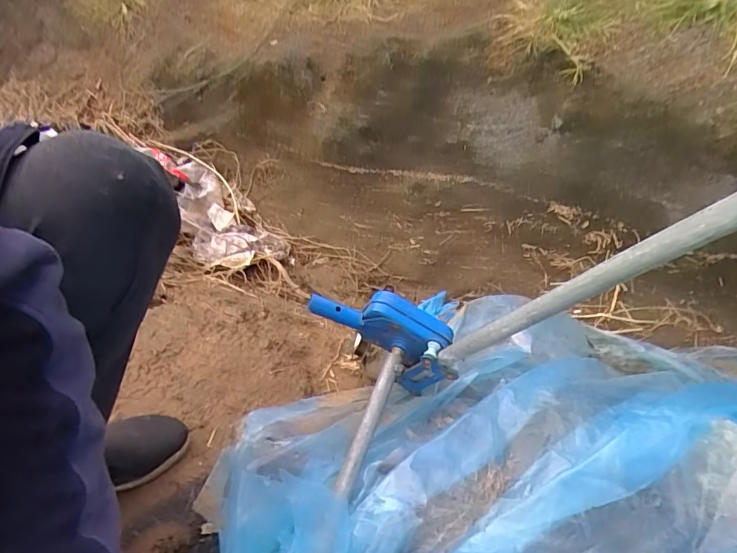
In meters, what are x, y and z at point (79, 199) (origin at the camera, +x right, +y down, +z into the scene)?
(-0.249, -0.067, 0.408)

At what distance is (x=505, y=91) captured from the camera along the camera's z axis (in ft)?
4.412

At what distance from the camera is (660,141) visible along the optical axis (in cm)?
114.2

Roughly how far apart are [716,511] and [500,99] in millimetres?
1029

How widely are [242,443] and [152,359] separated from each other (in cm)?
38.5

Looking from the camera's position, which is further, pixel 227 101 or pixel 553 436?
pixel 227 101

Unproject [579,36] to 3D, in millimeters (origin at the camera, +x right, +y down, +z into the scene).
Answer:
(526, -597, 1176)

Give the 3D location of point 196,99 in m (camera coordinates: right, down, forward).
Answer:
(-0.650, -0.669, 1.781)

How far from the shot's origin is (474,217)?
1.414 meters

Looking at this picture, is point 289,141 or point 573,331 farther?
point 289,141

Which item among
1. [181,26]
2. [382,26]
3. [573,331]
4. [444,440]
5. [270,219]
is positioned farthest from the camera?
[181,26]

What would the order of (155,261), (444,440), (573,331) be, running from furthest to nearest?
(573,331) → (444,440) → (155,261)

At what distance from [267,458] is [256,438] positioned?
4.2cm

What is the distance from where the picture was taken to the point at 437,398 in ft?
2.534

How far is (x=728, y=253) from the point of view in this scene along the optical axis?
1152mm

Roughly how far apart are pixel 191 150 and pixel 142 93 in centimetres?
31.1

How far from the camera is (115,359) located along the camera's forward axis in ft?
1.634

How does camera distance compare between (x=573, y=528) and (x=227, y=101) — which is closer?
(x=573, y=528)

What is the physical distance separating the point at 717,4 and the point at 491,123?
60.8 cm

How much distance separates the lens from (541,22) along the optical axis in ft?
3.939

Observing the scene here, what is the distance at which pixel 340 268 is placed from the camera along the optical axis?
1546mm

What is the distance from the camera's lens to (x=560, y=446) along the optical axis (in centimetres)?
71.5

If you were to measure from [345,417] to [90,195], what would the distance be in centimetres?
43.8
